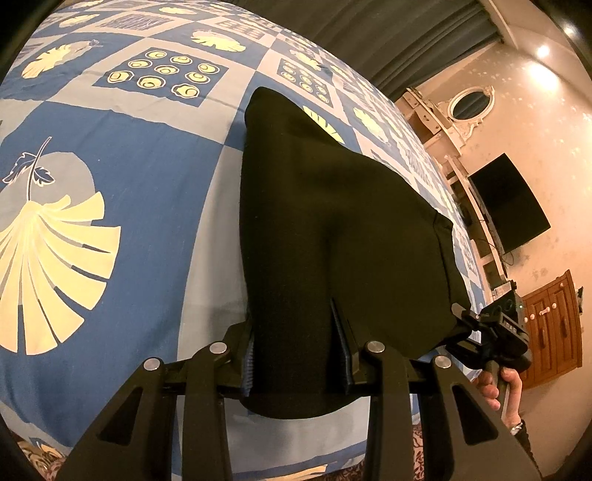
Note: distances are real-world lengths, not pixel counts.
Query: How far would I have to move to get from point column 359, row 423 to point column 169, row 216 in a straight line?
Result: 21.1cm
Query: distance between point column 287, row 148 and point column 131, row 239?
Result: 11.3cm
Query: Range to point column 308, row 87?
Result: 39.9cm
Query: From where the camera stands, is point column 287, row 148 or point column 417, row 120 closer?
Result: point column 287, row 148
